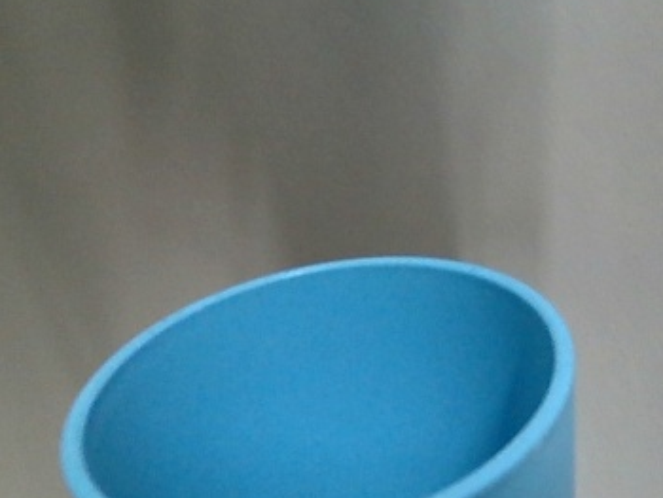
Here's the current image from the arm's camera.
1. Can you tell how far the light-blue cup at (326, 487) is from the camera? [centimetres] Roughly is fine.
16 cm.
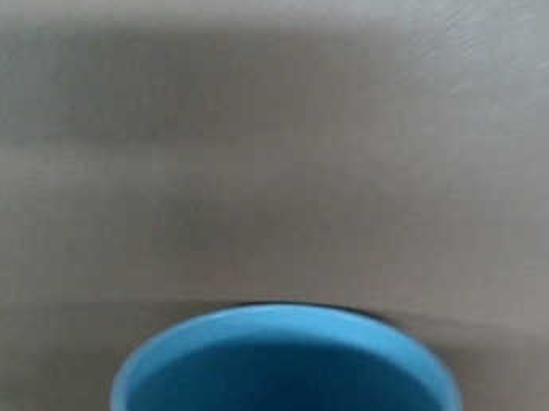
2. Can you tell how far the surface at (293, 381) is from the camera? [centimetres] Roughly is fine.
17 cm.
